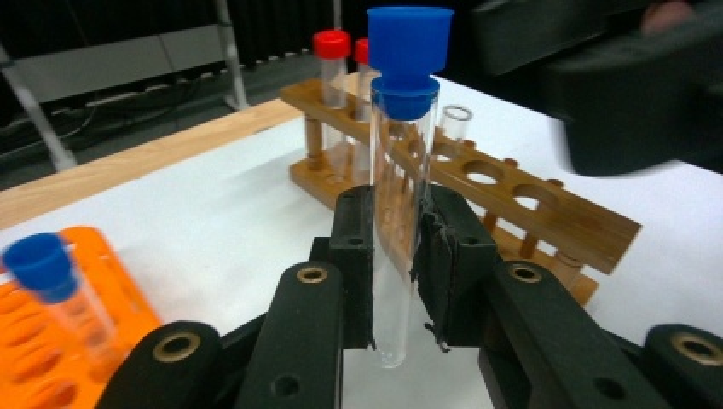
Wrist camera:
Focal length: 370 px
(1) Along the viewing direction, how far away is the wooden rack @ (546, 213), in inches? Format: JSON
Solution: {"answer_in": 6.9}
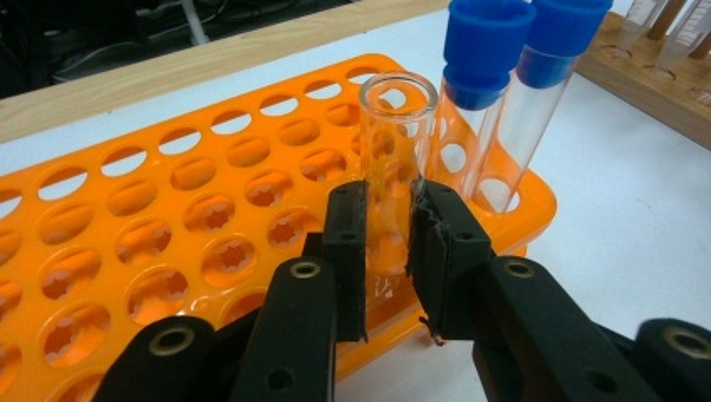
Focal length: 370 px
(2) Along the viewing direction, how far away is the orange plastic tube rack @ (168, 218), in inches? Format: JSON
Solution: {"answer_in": 5.0}
